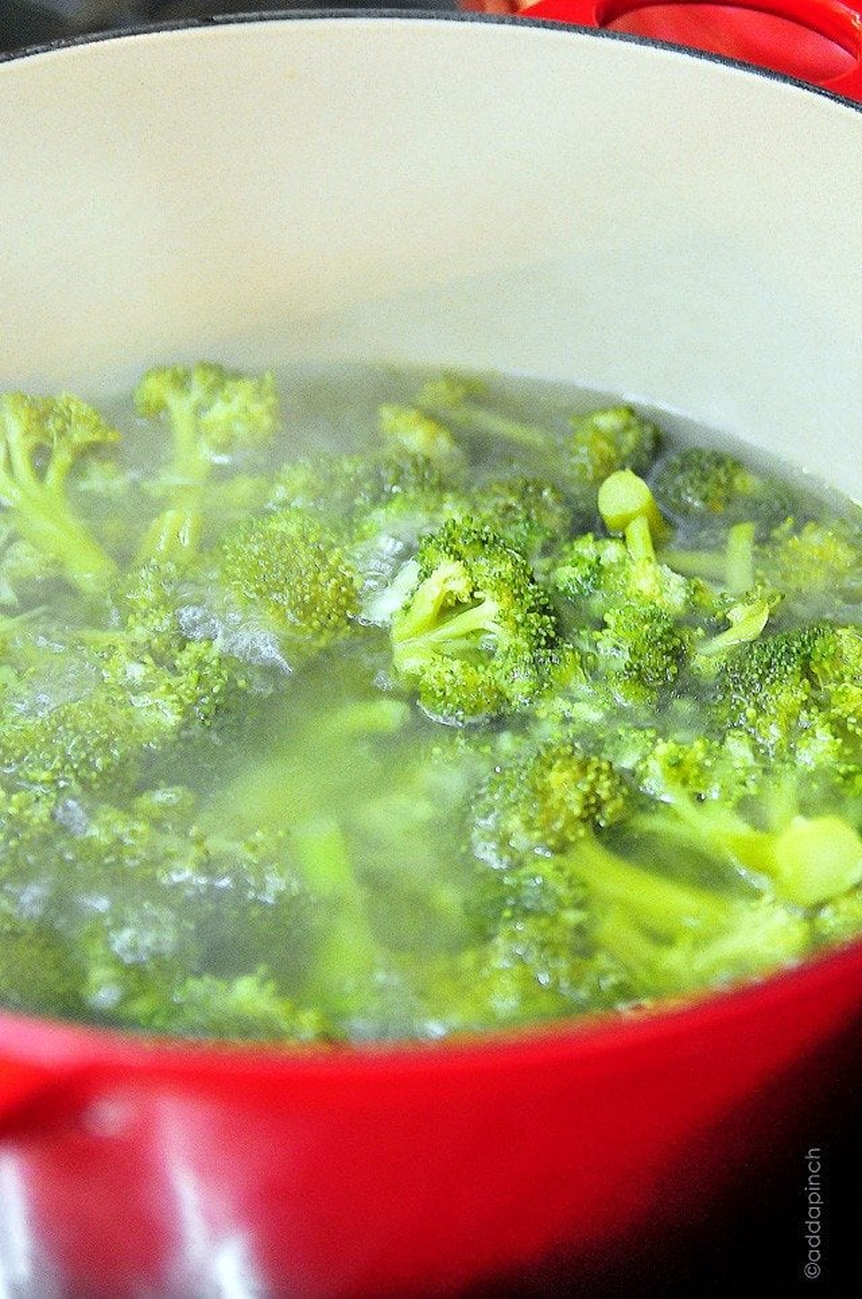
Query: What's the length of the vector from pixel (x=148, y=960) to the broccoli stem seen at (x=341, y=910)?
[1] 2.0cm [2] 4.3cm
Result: 2
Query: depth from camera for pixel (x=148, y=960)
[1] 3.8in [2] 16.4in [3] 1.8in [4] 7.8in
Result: 2
